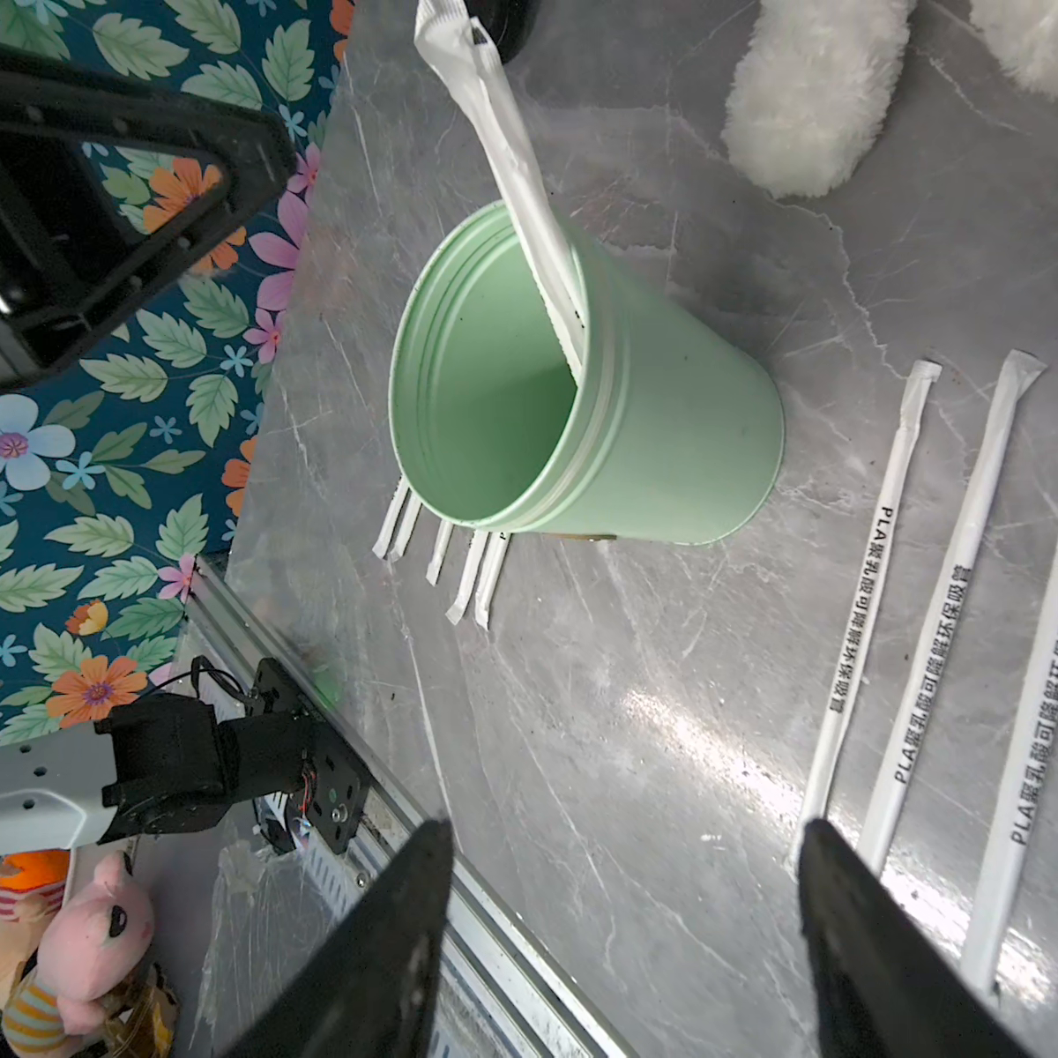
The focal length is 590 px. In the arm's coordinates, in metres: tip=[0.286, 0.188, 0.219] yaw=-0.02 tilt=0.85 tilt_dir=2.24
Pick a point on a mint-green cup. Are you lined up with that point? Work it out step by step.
Mint-green cup: pixel (645, 453)
Going straight down, the gripper lands at: (887, 706)
Gap right in the picture ≈ -0.050 m
Gap up in the picture ≈ 0.088 m
Picture right, in the arm's axes = (cos(yaw), sin(yaw)) = (cos(-0.02), sin(-0.02)) = (1.000, -0.020)
Picture up, in the arm's axes = (-sin(yaw), cos(yaw)) = (0.020, 1.000)
Move = gap right × picture right + gap up × picture up = -0.050 × (1.000, -0.020) + 0.088 × (0.020, 1.000) = (-0.048, 0.089) m
Target = tip + move = (0.286, 0.188) + (-0.048, 0.089) = (0.238, 0.277) m
Length of the move = √((-0.048)² + 0.089²) = 0.101 m
Lined up (within 0.02 m)? 0.101 ≥ 0.02, so no
